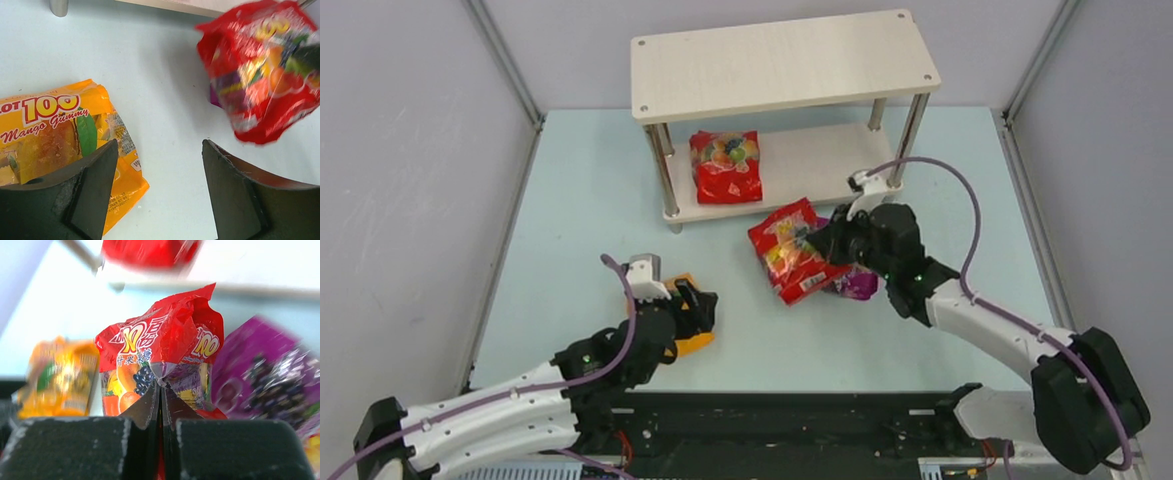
What is the Euclidean distance between the red candy bag @ 160,354 and the purple candy bag @ 263,370? (Unit: mm) Answer in JSON.
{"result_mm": 132}
how far away is the purple candy bag @ 263,370 from the camera in this shot
(Unit: mm) Answer in JSON.
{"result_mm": 202}
Which one is farther, camera-wise: the spot at pixel 185,336 or the spot at pixel 84,324? Answer in JSON.
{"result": "spot at pixel 84,324"}
Nearer to camera: the spot at pixel 302,418, or the red candy bag @ 160,354? Answer in JSON.
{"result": "red candy bag @ 160,354"}
depth of the spot at pixel 177,381
(Unit: mm) Answer in JSON.
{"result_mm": 139}
How far back from the lens is the spot at pixel 19,366? (Unit: mm) Answer in JSON.
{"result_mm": 498}
What's the distance to the spot at pixel 259,409 from the camera position? (Unit: mm) Answer in JSON.
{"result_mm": 193}
Give an estimate of the distance between the spot at pixel 19,366 and the spot at pixel 70,397. (Unit: mm) Answer in JSON.
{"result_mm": 282}
